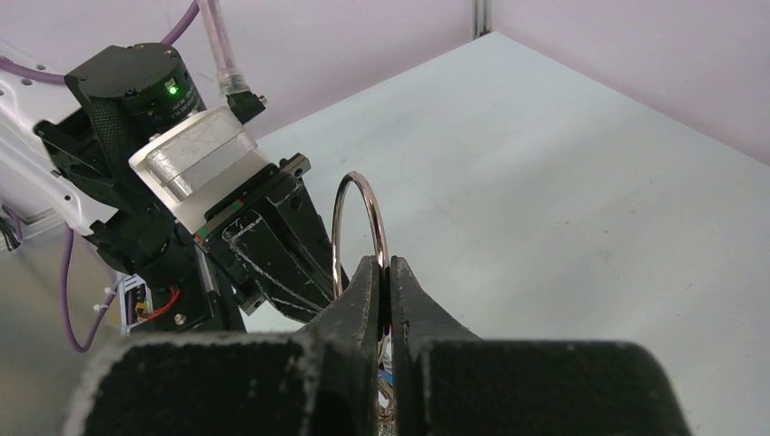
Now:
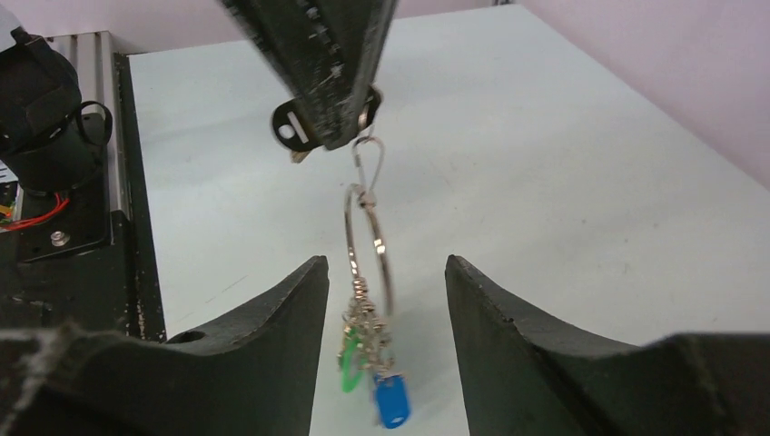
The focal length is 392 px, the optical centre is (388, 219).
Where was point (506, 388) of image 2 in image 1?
on the gripper
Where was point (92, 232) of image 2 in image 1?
[198, 310]
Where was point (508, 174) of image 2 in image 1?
[498, 196]
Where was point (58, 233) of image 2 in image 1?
[178, 315]
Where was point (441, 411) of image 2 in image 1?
hidden
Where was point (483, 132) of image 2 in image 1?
[473, 163]
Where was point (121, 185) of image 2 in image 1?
[209, 271]
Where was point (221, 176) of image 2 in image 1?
hidden
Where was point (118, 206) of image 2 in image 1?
[211, 287]
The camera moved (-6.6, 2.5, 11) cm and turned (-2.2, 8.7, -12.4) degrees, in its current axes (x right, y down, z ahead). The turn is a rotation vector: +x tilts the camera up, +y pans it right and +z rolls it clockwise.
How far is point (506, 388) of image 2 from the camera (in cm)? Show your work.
Same point in image 1: it moves with the camera, so can't triangulate
Estimated depth ≈ 7.5 cm
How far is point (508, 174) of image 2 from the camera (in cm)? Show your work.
Same point in image 1: (498, 196)
Lens distortion: small
With the camera's turn undone = (498, 196) rotated by (2.2, -8.7, 12.4) degrees = (440, 199)
Parallax in x = 440 − 508 = -68 px
Pixels from centre = 440 − 388 = 52 px
Depth = (focal length × move right − pixels from centre × move ahead) / parallax = (392 × (-6.6) − 52 × 11) / (-68) = (-2587.2 − 572) / (-68) = -3159.2 / (-68) = 46.5 cm
